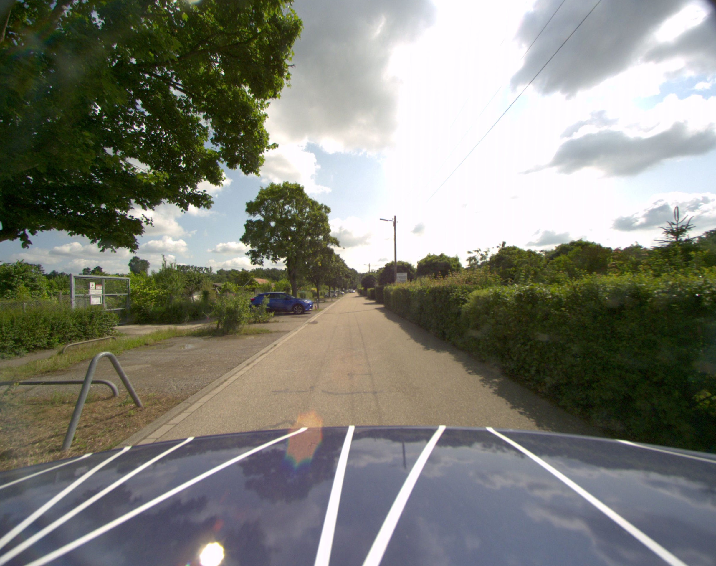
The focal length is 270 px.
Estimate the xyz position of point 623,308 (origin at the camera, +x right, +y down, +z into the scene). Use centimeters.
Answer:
(275, 27, 283)

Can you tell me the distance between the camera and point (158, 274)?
765 inches

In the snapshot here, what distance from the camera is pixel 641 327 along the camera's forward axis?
2725 millimetres

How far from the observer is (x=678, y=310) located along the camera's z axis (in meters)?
2.42

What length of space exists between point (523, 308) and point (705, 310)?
2232 millimetres

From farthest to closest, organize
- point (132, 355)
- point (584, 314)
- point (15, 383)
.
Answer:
point (132, 355) > point (15, 383) > point (584, 314)

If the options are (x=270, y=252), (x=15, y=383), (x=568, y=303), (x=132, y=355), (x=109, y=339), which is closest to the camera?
(x=568, y=303)

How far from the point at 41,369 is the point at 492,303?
32.5 feet

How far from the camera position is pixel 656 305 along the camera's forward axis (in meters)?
2.63

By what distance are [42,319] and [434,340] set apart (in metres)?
11.7

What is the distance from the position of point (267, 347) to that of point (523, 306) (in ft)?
22.6

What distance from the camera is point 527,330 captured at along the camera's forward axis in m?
4.36

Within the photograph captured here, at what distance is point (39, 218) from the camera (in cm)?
381

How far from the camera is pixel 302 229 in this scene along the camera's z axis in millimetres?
19494

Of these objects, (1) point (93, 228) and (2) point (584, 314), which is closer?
(2) point (584, 314)

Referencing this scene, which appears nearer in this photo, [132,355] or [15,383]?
[15,383]

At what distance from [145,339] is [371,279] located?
158 ft

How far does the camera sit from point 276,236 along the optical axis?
19.4 metres

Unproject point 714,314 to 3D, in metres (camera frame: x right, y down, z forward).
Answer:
(2.88, 0.26, 2.23)

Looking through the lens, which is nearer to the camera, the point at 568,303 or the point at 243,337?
the point at 568,303

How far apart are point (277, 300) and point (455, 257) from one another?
706 inches

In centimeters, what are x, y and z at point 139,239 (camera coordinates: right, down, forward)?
(-411, -81, 499)

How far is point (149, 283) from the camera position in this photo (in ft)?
64.4
